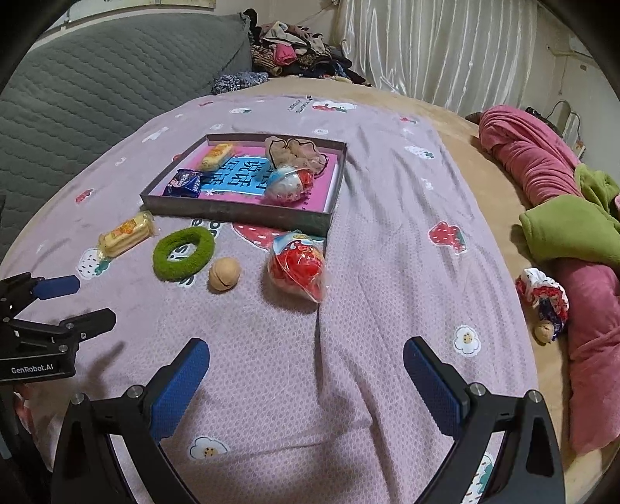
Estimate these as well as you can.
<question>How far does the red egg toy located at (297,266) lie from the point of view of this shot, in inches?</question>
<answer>7.6 inches.</answer>
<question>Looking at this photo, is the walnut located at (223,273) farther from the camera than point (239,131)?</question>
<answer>No.</answer>
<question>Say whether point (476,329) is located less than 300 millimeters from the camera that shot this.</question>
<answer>Yes.</answer>
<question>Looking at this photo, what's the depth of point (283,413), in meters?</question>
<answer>0.159 meters.</answer>
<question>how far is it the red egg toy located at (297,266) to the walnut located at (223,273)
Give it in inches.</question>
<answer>2.9 inches.</answer>
